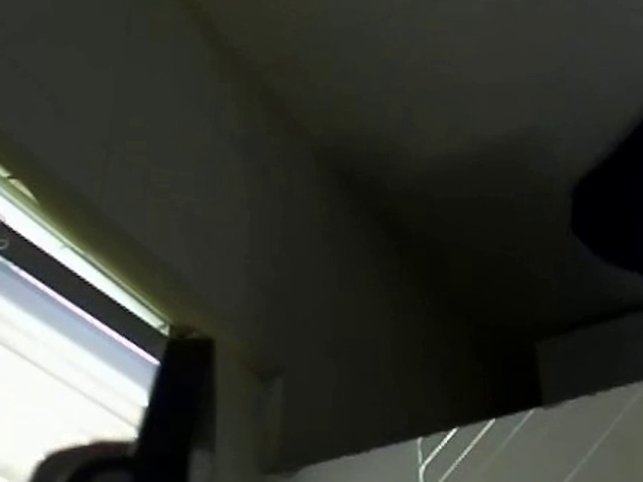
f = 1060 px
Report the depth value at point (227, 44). About 85.7cm.
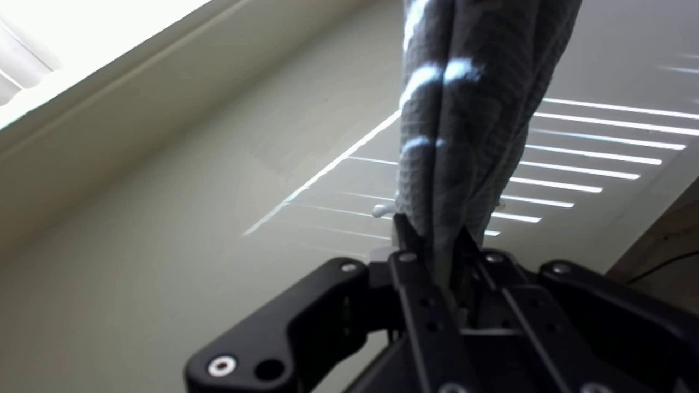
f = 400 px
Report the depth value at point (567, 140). About 34.2cm.
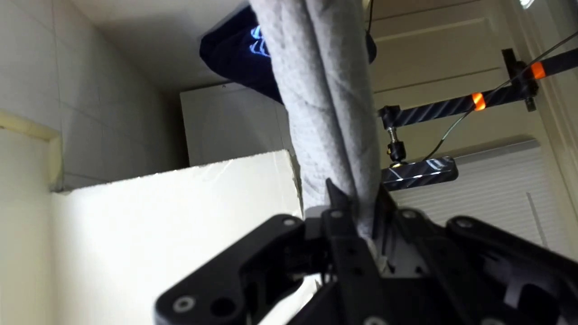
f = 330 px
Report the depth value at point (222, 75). About 74.5cm.
